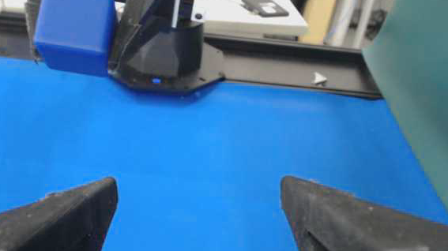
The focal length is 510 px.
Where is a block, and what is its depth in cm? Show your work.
Location: (76, 19)
Opposite edges: (36, 24), (111, 36)
Size in the image = sqrt((111 - 36)**2 + (36 - 24)**2) = 76 px
True size ~ 4.0 cm
Depth = focal length * true size / size in the image = 510 * 4.0 / 76 = 26.8 cm
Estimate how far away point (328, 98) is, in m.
0.795
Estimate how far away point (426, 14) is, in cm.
74.2
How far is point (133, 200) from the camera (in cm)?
55.4
